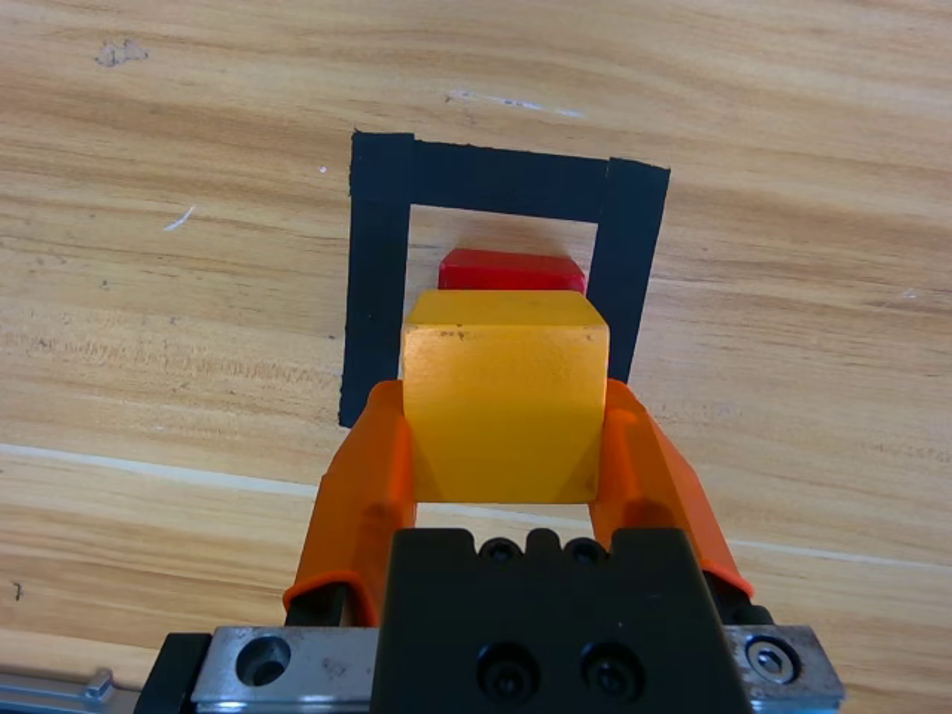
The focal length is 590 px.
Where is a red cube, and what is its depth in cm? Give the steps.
Position in the image: (509, 271)
Endpoints: (439, 268), (582, 273)
Apparent size = √((582 − 439)² + (273 − 268)²) = 143 px
Real size ≈ 4.3 cm
Depth = focal length × real size ÷ apparent size = 590 × 4.3 ÷ 143 = 17.7 cm
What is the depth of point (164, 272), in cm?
20.4
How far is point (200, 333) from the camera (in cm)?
21.0
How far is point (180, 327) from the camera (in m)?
0.210
